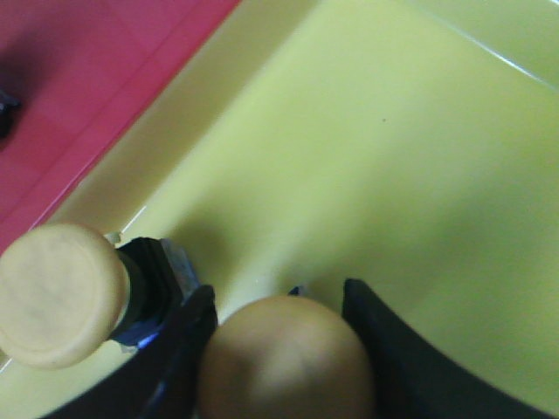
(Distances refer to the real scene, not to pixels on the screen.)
The point at (x=318, y=240) and the point at (x=468, y=29): distance? 4.4 inches
The point at (x=255, y=237) and the point at (x=246, y=77): distance? 2.9 inches
The point at (x=434, y=154) and the point at (x=31, y=191): distance? 6.4 inches
